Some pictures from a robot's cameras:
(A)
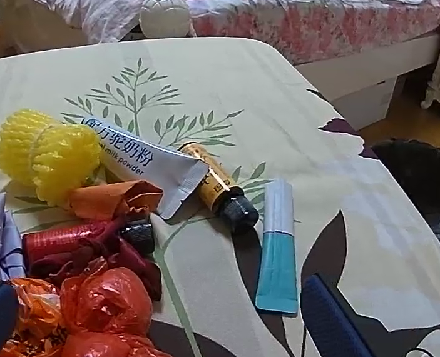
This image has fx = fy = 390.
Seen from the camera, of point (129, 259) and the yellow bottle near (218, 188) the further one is the yellow bottle near (218, 188).
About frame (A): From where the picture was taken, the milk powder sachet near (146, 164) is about 24 cm away.
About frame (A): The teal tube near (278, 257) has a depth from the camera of 22 cm.
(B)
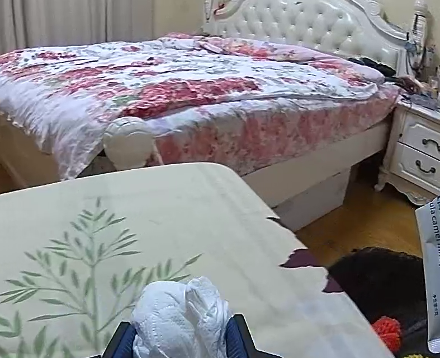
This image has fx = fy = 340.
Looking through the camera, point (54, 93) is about 90 cm away.
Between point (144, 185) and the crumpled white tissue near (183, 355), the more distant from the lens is point (144, 185).
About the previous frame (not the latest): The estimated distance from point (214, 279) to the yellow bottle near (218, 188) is 6 cm.
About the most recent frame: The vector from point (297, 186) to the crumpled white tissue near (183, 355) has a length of 117 cm.
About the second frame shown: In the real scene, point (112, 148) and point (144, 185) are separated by 25 cm, point to point.
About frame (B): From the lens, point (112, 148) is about 62 cm away.
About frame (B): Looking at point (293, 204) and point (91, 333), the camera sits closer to point (91, 333).
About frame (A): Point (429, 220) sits 48 cm from the camera.
